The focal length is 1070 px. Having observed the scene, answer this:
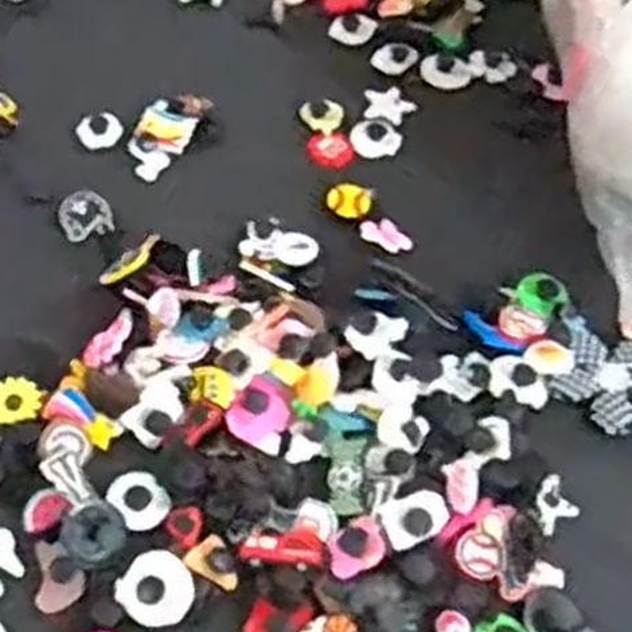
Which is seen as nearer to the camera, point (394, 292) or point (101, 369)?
point (101, 369)

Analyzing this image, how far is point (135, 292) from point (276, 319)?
0.218 ft

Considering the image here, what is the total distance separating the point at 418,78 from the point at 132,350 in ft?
0.861

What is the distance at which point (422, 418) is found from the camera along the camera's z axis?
1.610 ft

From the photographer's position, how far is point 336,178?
23.09 inches

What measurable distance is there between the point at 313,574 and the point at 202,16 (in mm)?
362

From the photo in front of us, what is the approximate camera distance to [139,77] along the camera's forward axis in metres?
0.611

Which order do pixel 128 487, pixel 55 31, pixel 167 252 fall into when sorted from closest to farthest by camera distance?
pixel 128 487
pixel 167 252
pixel 55 31

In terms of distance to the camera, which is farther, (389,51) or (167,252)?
(389,51)

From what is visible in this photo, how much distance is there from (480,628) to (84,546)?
160 millimetres

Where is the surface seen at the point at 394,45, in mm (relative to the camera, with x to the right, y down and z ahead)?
(44, -159, 647)

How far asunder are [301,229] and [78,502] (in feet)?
0.628

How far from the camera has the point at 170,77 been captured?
2.019 feet

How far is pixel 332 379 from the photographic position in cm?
48.8

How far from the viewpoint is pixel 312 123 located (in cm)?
60.4

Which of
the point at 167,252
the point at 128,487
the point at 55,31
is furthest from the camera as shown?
the point at 55,31

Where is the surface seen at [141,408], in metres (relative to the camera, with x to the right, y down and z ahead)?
(-0.076, 0.040, 0.463)

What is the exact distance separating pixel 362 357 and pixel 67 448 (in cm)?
14.2

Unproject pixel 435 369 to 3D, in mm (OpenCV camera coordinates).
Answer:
(53, 24, 511)

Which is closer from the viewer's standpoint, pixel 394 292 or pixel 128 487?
pixel 128 487

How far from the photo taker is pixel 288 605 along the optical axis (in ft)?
1.418

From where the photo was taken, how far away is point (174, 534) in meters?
0.440

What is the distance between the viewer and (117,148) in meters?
0.579
